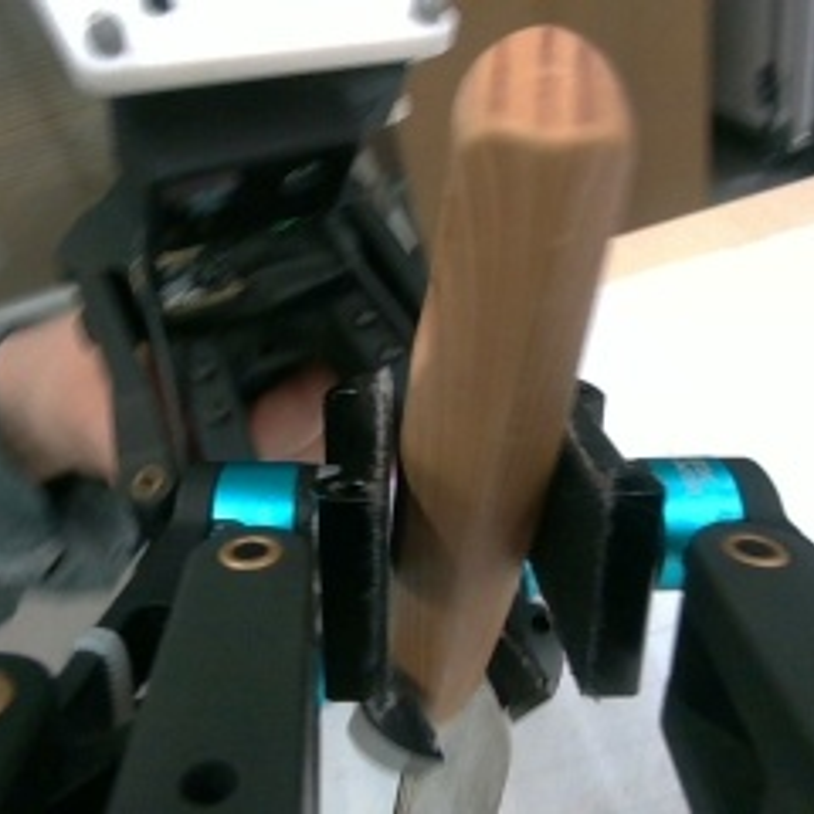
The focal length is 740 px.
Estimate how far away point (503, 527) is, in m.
0.090
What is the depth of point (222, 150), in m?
0.143
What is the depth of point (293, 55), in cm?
13.8
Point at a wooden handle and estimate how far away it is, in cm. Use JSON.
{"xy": [540, 147], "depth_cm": 6.5}
